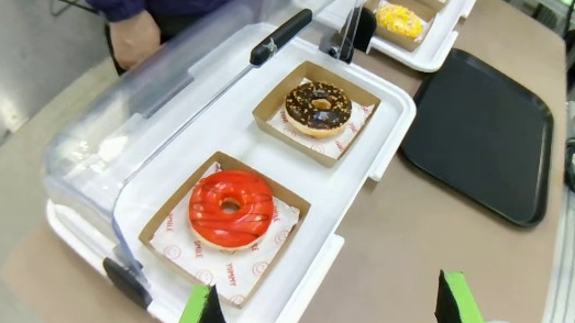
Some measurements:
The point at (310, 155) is 1.5 cm above the table.
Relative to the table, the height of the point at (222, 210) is 3.4 cm.
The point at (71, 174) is 15.3 cm above the table.
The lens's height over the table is 40.9 cm.
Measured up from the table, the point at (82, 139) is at 16.7 cm.
